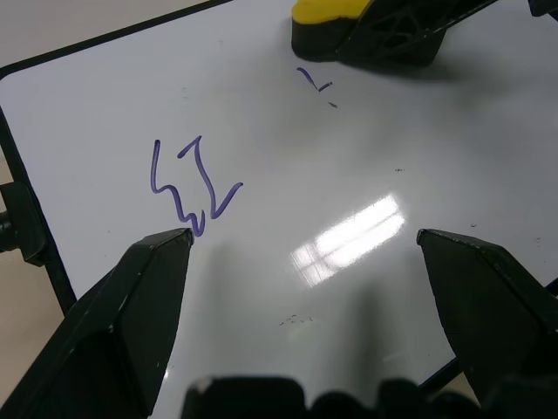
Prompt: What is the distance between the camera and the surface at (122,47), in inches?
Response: Approx. 6.6 in.

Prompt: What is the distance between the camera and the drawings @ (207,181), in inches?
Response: Approx. 5.6 in.

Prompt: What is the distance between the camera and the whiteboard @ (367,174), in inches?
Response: Approx. 5.8 in.

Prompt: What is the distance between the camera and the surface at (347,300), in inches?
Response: Approx. 5.0 in.

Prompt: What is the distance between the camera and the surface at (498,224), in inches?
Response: Approx. 5.6 in.

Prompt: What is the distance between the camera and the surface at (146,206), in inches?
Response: Approx. 5.3 in.

